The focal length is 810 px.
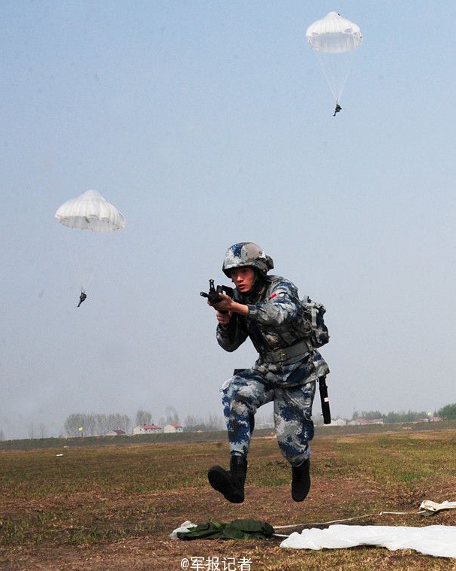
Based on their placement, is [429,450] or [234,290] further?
[429,450]

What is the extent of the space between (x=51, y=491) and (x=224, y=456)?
18860mm

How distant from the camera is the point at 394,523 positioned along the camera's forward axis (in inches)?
534

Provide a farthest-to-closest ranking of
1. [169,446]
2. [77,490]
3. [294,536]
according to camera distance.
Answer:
1. [169,446]
2. [77,490]
3. [294,536]

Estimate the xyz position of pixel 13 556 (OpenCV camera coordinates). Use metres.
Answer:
(-3.15, 3.96, 11.85)

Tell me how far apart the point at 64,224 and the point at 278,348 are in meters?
29.3

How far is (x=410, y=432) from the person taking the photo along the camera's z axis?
77.7m

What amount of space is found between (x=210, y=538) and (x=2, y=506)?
9640 millimetres

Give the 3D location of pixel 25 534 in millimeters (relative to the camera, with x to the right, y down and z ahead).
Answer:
(-3757, 4606, 14988)

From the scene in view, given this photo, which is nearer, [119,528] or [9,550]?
[9,550]

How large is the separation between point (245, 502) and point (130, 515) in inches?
105

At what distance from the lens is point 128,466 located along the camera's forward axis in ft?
120

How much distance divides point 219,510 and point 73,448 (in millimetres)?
63119

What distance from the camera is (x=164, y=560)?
10.5 m

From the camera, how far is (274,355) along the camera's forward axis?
27.5ft

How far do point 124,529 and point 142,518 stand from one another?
1.72m

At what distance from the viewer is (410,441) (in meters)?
48.1

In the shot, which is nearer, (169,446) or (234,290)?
(234,290)

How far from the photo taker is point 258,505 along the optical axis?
57.0 ft

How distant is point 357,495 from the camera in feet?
60.8

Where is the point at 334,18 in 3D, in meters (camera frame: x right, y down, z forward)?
(4.85, -12.12, 36.68)

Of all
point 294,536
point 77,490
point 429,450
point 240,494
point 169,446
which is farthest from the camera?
point 169,446

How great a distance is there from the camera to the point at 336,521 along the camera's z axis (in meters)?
13.6
